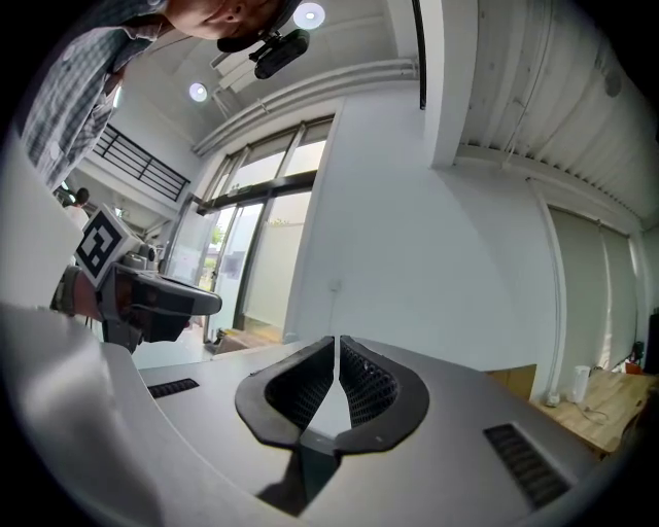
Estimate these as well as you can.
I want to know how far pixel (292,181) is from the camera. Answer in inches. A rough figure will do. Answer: About 78 inches
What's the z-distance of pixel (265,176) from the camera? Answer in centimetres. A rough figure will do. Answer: About 243 centimetres
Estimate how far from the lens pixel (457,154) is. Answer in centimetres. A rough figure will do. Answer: About 99 centimetres
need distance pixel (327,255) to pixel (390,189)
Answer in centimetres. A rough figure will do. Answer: About 77 centimetres
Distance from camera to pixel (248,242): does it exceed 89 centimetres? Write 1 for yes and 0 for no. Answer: 1
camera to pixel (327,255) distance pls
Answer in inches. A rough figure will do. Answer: About 49 inches
